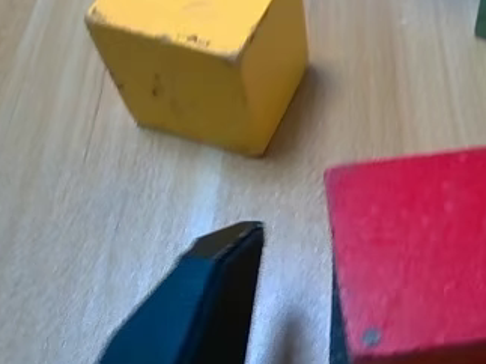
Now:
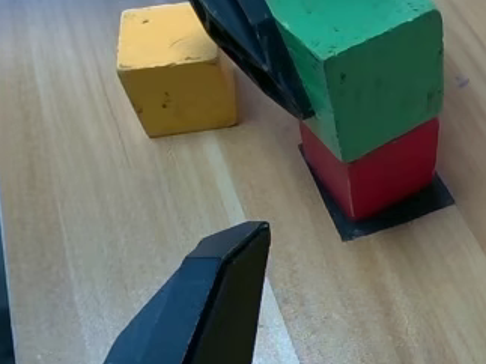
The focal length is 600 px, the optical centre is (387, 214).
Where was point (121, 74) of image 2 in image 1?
[91, 25]
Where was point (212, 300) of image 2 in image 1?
on the gripper
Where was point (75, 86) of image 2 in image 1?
[80, 18]
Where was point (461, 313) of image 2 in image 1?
out of view
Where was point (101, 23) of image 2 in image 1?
out of view
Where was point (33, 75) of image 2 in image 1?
out of view
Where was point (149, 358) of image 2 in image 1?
on the gripper
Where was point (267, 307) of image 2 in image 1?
out of view
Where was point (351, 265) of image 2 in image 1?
out of view
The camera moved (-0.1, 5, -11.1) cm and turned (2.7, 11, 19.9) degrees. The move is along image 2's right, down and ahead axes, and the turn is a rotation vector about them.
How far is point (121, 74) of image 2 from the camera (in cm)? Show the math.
Same point in image 1: (91, 25)
Lens distortion: small
Without the rotation = (91, 25) rotated by (-2.7, -11, -19.9) degrees = (-114, 179)
Parallax in x = -114 − 121 = -235 px
Pixels from centre = -114 − 387 = -501 px
Depth = (focal length × move right − pixels from centre × move ahead) / parallax = (600 × (-0.1) − (-501) × (-11.1)) / (-235) = (-60 − 5561.1) / (-235) = -5621.1 / (-235) = 23.9 cm
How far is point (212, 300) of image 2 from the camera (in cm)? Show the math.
Same point in image 1: it moves with the camera, so can't triangulate
Estimated depth ≈ 9.3 cm
